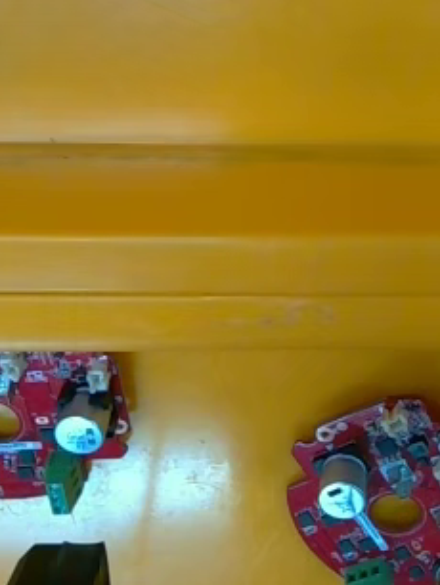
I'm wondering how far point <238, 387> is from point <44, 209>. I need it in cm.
around 10.4 centimetres
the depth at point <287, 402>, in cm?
around 26.6 centimetres
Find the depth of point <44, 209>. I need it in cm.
around 19.1 centimetres
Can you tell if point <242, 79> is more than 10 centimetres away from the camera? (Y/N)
Y
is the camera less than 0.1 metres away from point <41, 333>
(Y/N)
N
